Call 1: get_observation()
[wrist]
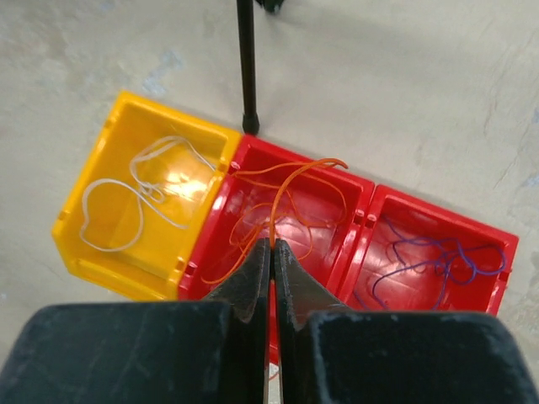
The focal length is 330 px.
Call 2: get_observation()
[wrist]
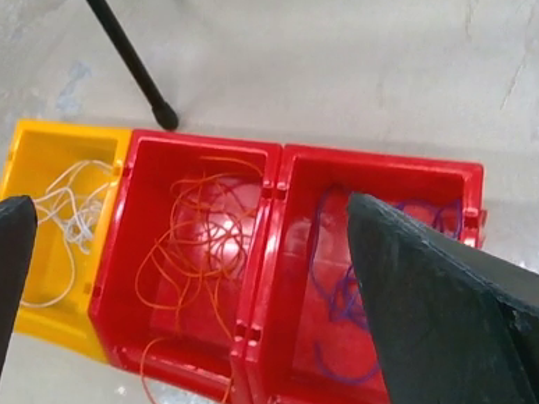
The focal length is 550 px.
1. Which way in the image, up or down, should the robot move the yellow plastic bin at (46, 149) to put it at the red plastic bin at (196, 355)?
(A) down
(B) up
(A)
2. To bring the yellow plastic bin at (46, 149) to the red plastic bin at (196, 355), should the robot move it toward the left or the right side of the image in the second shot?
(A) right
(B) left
(A)
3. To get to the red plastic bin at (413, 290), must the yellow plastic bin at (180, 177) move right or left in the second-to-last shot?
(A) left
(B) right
(B)
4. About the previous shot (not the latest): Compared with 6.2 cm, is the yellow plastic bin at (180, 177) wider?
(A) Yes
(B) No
(A)
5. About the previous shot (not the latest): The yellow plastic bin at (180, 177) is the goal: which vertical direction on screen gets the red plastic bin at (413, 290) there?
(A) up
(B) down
(A)
